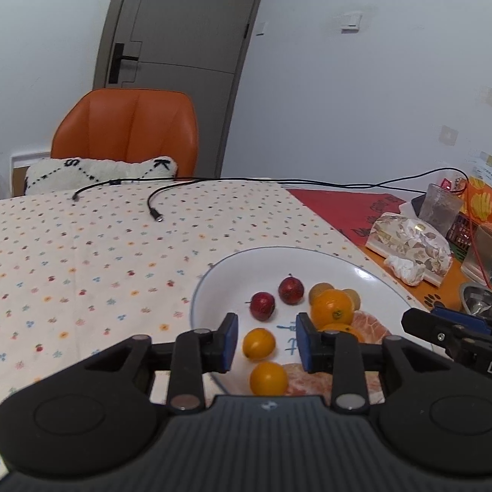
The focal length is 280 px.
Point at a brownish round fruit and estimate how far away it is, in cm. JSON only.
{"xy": [324, 286], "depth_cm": 26.8}
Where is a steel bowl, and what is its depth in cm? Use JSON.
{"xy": [480, 301], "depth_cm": 30.5}
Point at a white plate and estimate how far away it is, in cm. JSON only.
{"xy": [248, 272], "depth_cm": 26.6}
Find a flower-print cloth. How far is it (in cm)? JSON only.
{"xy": [66, 279], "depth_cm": 22.6}
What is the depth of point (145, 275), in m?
0.26
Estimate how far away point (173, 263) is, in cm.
29.0
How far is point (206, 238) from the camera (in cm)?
34.8
